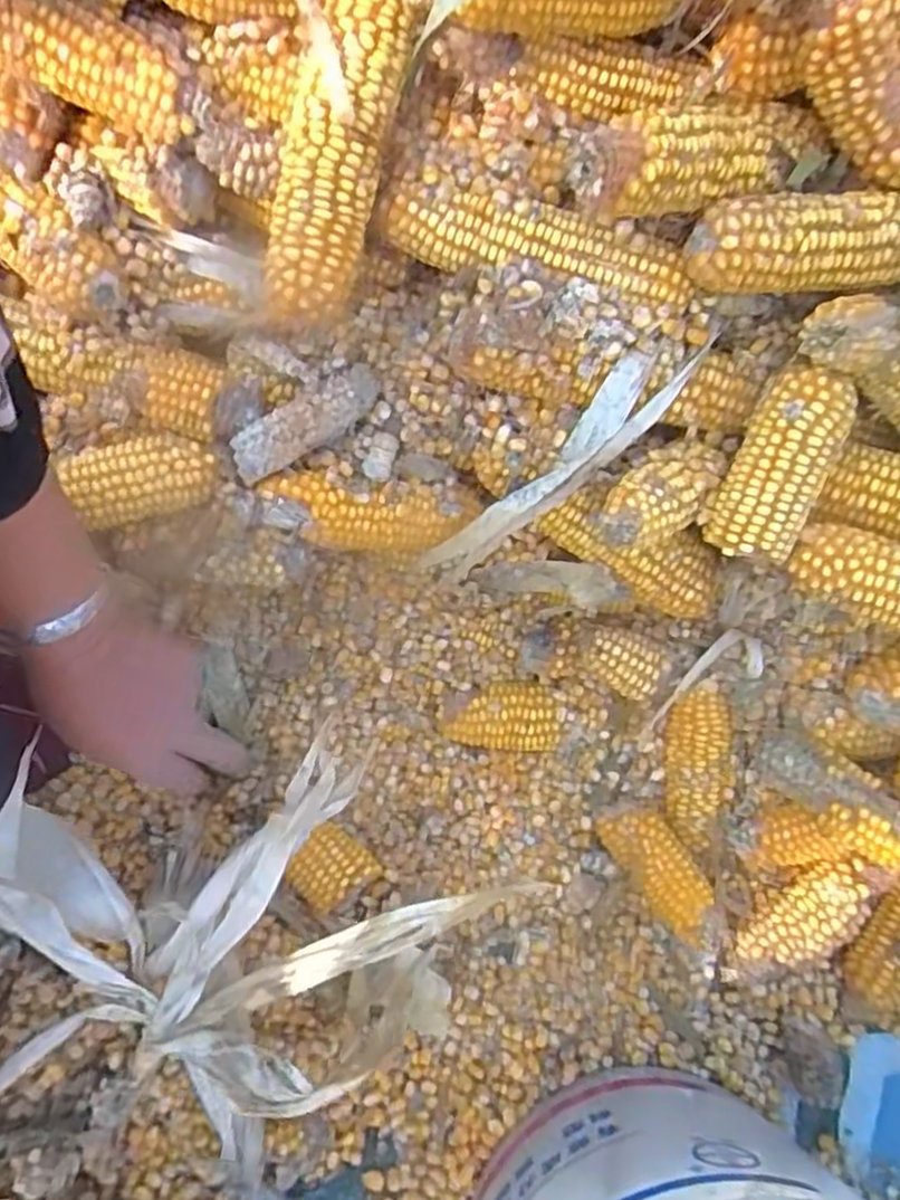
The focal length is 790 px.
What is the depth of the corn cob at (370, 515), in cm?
48.6
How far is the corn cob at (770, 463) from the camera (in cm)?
43.6
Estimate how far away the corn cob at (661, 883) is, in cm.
51.2
